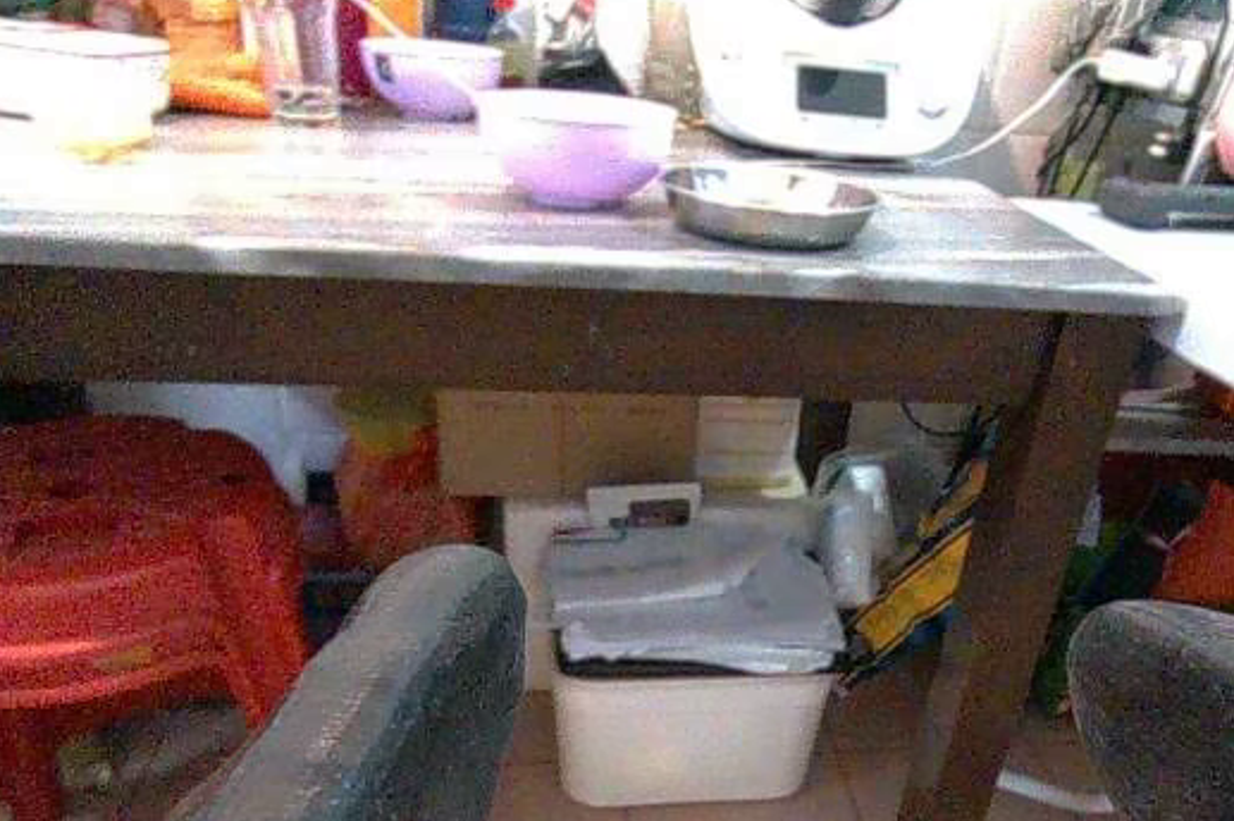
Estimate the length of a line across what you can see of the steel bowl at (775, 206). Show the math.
Real size ~ 13.1 cm
Edges: (670, 197), (869, 215)
Size in the image = sqrt((869 - 670)**2 + (215 - 197)**2) = 200 px
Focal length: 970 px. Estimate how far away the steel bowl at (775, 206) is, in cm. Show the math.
Depth = focal length * real size / size in the image = 970 * 13.1 / 200 = 63.5 cm
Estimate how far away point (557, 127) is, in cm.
62.3
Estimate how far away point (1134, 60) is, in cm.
99.5
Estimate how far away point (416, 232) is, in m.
0.588
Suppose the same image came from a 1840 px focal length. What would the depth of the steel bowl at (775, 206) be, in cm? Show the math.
Depth = focal length * real size / size in the image = 1840 * 13.1 / 200 = 120.5 cm
